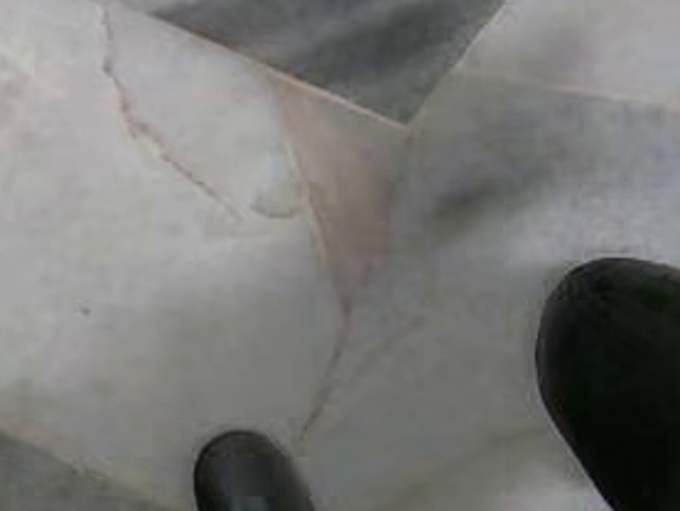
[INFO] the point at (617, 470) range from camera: 10 cm.
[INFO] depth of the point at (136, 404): 62 cm.
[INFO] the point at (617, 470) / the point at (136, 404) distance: 55 cm.
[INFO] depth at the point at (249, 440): 61 cm.
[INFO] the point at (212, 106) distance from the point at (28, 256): 15 cm.
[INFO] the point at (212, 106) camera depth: 64 cm.
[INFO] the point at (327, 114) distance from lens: 65 cm.
